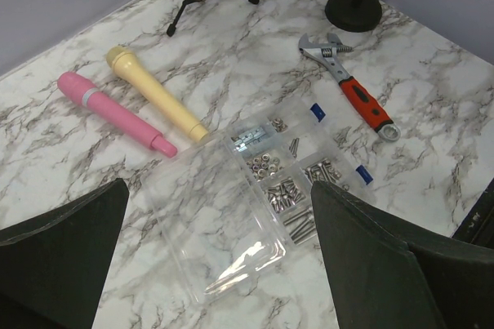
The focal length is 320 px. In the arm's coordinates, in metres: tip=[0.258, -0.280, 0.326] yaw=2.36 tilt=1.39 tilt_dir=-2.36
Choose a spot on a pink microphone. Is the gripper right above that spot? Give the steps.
Pink microphone: pixel (77, 88)
Going straight down, the gripper lands at: (229, 279)
Offset right in the image: about -0.242 m
Offset up in the image: about 0.280 m
Image right, in the arm's axes = (cos(yaw), sin(yaw)) = (cos(2.36), sin(2.36)) = (-0.710, 0.704)
Image up, in the arm's axes = (-sin(yaw), cos(yaw)) = (-0.704, -0.710)
Move = offset right * image right + offset up * image up = -0.242 * (-0.710, 0.704) + 0.280 * (-0.704, -0.710) = (-0.025, -0.369) m
New position = tip + move = (0.258, -0.280) + (-0.025, -0.369) = (0.233, -0.649) m
Distance to move = sqrt((-0.025)^2 + (-0.369)^2) = 0.370 m
Lined up (within 0.02 m)? 0.370 >= 0.02, so no
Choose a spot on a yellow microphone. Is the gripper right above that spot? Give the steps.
Yellow microphone: pixel (124, 64)
Going straight down, the gripper lands at: (229, 279)
Offset right in the image: about -0.174 m
Offset up in the image: about 0.329 m
Image right, in the arm's axes = (cos(yaw), sin(yaw)) = (cos(2.36), sin(2.36)) = (-0.710, 0.704)
Image up, in the arm's axes = (-sin(yaw), cos(yaw)) = (-0.704, -0.710)
Move = offset right * image right + offset up * image up = -0.174 * (-0.710, 0.704) + 0.329 * (-0.704, -0.710) = (-0.108, -0.356) m
New position = tip + move = (0.258, -0.280) + (-0.108, -0.356) = (0.150, -0.636) m
Distance to move = sqrt((-0.108)^2 + (-0.356)^2) = 0.372 m
Lined up (within 0.02 m)? 0.372 >= 0.02, so no
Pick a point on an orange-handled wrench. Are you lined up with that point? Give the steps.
Orange-handled wrench: pixel (366, 104)
Going straight down, the gripper lands at: (229, 279)
Offset right in the image: about 0.224 m
Offset up in the image: about 0.264 m
Image right, in the arm's axes = (cos(yaw), sin(yaw)) = (cos(2.36), sin(2.36)) = (-0.710, 0.704)
Image up, in the arm's axes = (-sin(yaw), cos(yaw)) = (-0.704, -0.710)
Move = offset right * image right + offset up * image up = 0.224 * (-0.710, 0.704) + 0.264 * (-0.704, -0.710) = (-0.345, -0.030) m
New position = tip + move = (0.258, -0.280) + (-0.345, -0.030) = (-0.087, -0.310) m
Distance to move = sqrt((-0.345)^2 + (-0.030)^2) = 0.346 m
Lined up (within 0.02 m)? 0.346 >= 0.02, so no
